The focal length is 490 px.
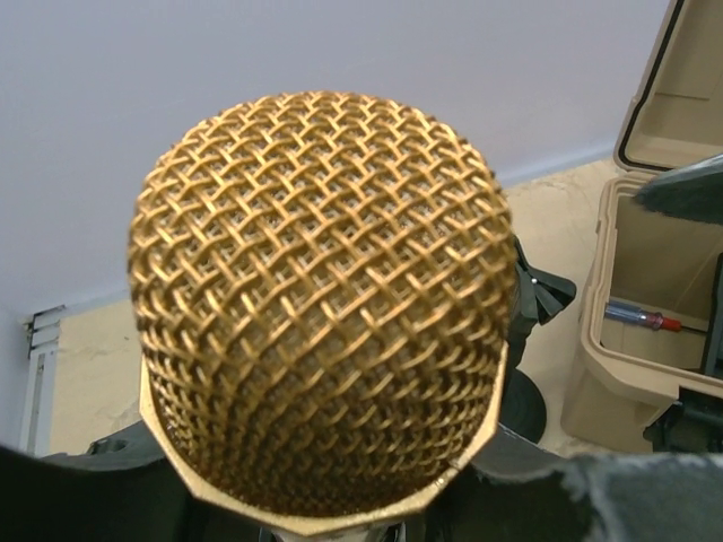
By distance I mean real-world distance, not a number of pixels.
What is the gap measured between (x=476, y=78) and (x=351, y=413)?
684 mm

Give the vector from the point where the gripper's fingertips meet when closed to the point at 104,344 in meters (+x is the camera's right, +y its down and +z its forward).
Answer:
(-0.325, 0.070, 0.475)

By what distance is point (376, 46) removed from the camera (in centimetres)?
57.7

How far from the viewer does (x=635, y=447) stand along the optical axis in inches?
18.20

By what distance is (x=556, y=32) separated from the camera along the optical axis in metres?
0.64

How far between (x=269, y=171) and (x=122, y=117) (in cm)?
57.5

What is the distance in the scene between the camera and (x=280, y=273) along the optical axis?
0.04 metres

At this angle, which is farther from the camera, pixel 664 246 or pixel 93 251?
pixel 93 251

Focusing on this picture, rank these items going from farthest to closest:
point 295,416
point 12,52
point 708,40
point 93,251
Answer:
point 93,251 → point 12,52 → point 708,40 → point 295,416

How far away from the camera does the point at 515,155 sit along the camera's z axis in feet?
2.54

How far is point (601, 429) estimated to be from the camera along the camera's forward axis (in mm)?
461

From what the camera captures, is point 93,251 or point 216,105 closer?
point 216,105

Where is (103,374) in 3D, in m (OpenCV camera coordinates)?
(-0.318, 0.127, 0.594)

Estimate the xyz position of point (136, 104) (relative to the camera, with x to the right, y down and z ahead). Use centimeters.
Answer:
(-24.8, -18.3, 53.3)

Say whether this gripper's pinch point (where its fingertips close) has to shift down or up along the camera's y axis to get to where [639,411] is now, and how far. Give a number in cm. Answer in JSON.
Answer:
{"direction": "down", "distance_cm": 9.1}

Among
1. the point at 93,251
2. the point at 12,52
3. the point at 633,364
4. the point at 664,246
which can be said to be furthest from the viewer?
the point at 93,251

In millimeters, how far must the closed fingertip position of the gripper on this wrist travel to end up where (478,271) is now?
105

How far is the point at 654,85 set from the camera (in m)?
0.44

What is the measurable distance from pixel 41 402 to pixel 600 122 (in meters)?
0.90

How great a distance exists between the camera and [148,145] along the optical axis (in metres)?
0.57

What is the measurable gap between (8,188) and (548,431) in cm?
65.3

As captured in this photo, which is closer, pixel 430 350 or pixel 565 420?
pixel 430 350

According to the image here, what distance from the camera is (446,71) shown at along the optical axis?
0.63m

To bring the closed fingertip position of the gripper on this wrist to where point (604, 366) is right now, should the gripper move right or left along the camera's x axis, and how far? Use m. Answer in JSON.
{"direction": "right", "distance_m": 0.190}

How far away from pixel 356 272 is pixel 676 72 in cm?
53.6

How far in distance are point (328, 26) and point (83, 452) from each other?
54.5cm

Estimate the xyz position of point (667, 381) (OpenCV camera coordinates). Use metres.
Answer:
(0.223, 0.080, 0.349)
